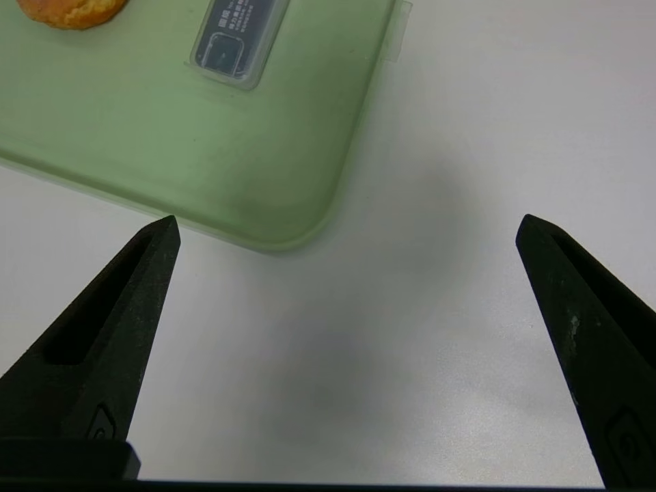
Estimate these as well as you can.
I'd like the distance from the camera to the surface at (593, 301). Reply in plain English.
The distance from the camera to the surface at (593, 301) is 87mm.
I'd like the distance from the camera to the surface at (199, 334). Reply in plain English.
The distance from the camera to the surface at (199, 334) is 234mm.
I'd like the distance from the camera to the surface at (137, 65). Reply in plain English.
The distance from the camera to the surface at (137, 65) is 245mm.
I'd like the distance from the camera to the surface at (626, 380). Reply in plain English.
The distance from the camera to the surface at (626, 380) is 76mm.
